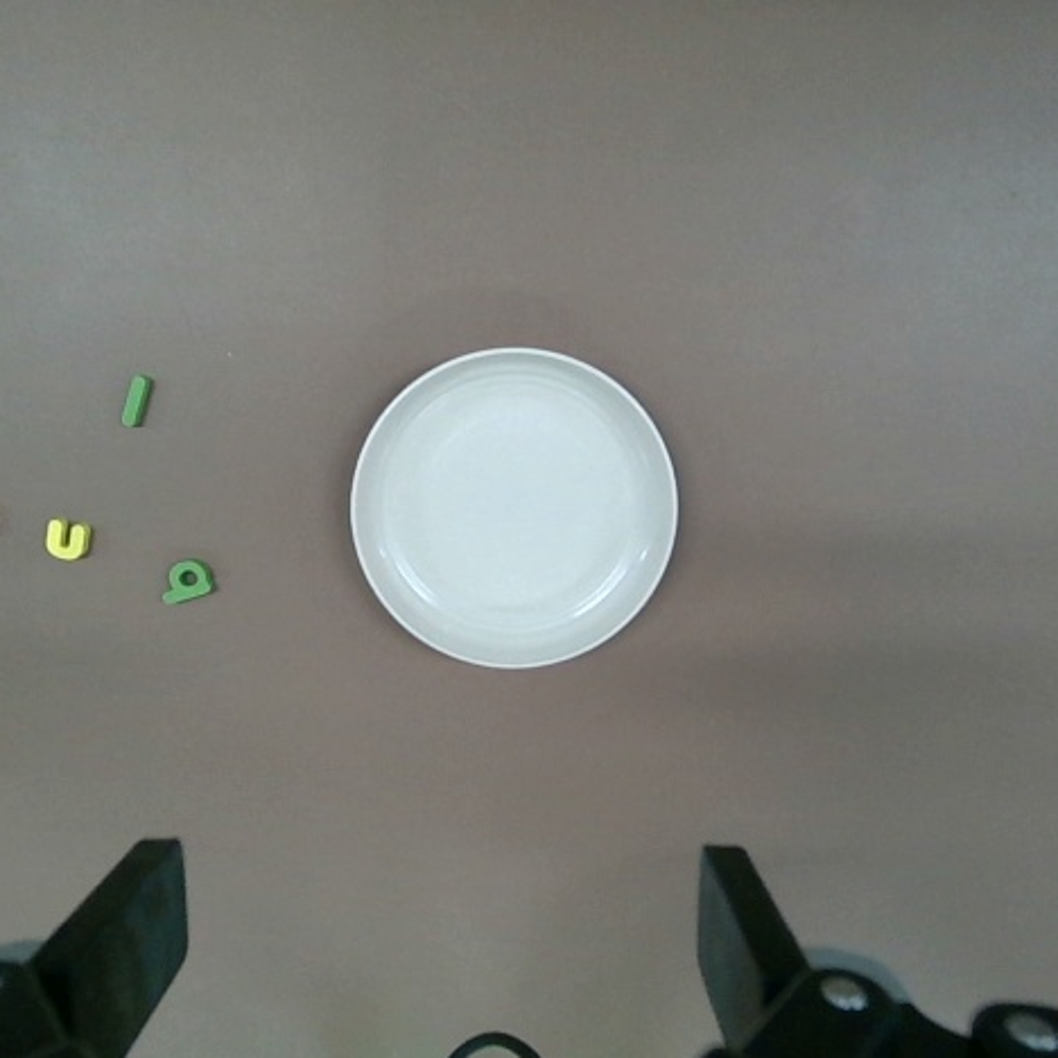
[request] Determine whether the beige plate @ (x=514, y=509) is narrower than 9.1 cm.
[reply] No.
